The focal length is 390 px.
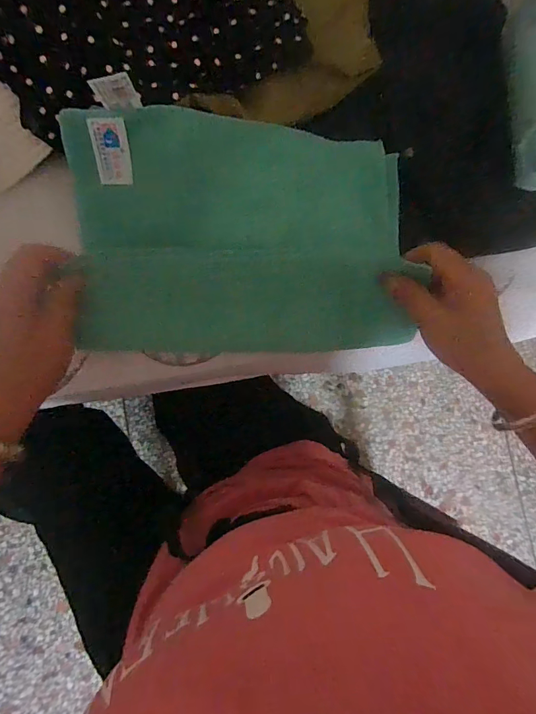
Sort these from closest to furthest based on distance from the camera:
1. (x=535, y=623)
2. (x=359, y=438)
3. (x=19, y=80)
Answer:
1. (x=535, y=623)
2. (x=19, y=80)
3. (x=359, y=438)

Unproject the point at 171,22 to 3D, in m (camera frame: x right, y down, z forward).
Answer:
(-0.082, -0.284, 0.335)

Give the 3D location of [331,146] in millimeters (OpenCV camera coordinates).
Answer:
(60, -200, 374)

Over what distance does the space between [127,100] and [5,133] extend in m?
0.126

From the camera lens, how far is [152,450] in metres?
0.893

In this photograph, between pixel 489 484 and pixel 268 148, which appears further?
pixel 489 484

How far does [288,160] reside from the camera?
36.7 centimetres

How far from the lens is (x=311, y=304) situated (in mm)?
403

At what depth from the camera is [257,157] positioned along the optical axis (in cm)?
36.2

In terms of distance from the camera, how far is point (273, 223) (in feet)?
1.268

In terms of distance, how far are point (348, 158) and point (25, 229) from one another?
0.320m

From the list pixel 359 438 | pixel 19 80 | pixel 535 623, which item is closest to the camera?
pixel 535 623

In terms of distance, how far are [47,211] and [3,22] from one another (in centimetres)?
14.1

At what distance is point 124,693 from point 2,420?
0.179 m

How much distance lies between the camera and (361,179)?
383 millimetres

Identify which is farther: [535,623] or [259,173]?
[259,173]

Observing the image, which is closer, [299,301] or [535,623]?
[535,623]

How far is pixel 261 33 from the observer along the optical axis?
13.79 inches

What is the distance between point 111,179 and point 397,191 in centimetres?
27.0

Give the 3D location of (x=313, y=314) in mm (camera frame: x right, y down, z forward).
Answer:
(47, -44, 404)

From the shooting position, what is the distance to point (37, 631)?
2.744ft

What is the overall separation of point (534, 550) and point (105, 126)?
1.211 m

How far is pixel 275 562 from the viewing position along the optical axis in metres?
0.240
